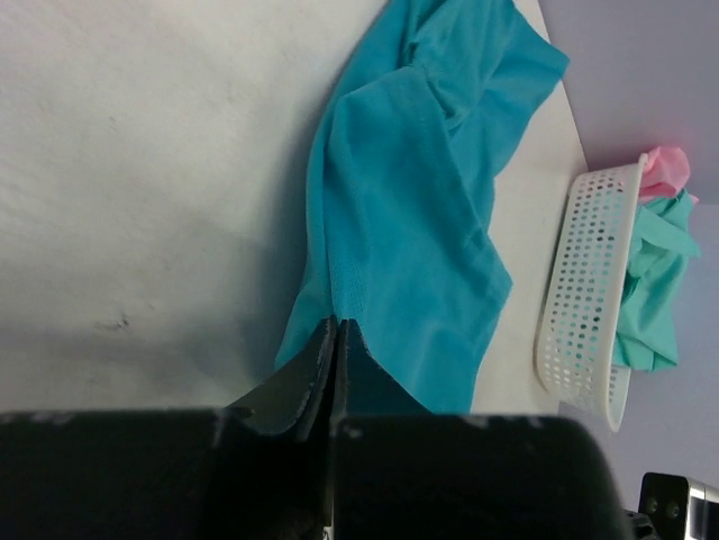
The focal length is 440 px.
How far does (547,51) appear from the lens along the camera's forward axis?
37.1cm

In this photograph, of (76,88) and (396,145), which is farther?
(396,145)

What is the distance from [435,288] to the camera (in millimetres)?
265

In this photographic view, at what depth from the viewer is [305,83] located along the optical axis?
0.20 metres

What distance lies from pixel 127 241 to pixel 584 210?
22.34 inches

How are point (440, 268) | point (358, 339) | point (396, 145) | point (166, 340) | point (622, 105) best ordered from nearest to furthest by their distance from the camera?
point (358, 339) < point (166, 340) < point (396, 145) < point (440, 268) < point (622, 105)

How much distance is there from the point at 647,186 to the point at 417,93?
1.709 feet

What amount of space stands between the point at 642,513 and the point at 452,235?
0.705 ft

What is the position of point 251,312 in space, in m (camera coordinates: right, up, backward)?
(-0.046, -0.016, -0.191)

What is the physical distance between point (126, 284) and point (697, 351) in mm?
793

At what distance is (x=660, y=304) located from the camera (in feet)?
2.08

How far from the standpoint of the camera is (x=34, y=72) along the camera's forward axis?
0.400 ft

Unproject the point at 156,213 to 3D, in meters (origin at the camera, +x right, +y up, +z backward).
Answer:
(-0.070, 0.022, -0.154)

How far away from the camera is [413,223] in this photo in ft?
0.80

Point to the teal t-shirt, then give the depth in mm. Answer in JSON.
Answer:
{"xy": [416, 215], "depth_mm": 241}

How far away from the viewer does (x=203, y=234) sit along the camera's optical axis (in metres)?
0.17

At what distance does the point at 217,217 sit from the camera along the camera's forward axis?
173 mm

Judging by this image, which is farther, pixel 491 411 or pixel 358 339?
pixel 491 411
